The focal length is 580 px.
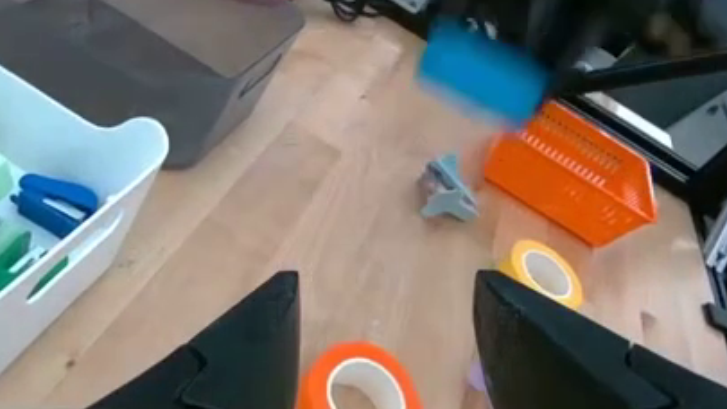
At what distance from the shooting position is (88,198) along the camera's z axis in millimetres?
291

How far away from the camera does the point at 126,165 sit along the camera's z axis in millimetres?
279

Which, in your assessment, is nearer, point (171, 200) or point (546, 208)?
point (171, 200)

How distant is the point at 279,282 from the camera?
0.100 meters

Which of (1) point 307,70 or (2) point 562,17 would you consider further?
(1) point 307,70

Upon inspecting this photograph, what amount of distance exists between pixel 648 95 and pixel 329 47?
812 mm

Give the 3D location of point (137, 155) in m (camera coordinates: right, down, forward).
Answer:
(-0.109, -0.024, 0.272)

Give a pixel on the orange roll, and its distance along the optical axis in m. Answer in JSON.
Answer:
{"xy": [359, 397], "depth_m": 0.311}

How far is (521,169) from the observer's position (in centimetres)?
50.5

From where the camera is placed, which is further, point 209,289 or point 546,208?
point 546,208

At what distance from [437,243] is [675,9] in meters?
0.212

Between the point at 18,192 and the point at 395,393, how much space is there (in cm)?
21.4

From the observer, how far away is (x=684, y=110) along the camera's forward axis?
1.133 m

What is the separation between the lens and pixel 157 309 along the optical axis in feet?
0.954

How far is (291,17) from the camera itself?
0.405 metres

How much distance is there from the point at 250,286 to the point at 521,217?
0.271 meters

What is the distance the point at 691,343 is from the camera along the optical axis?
19.54 inches

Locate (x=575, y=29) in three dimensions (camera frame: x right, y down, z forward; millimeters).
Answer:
(104, -87, 291)
